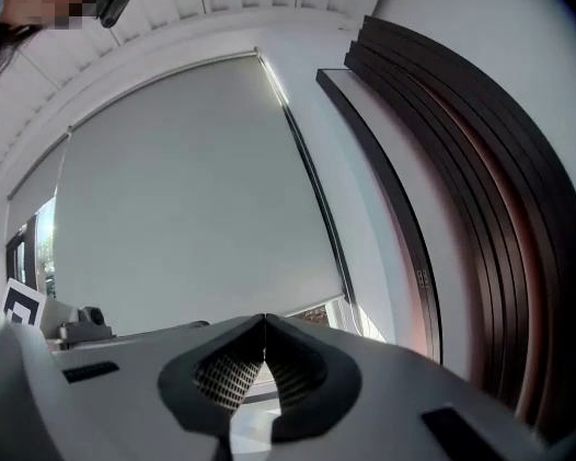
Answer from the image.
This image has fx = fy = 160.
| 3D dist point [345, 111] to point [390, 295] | 0.680 m |
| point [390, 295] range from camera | 0.494 m |
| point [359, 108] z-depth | 0.507 m |
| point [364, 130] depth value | 0.507 m |
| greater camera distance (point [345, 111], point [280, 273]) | Point [280, 273] |
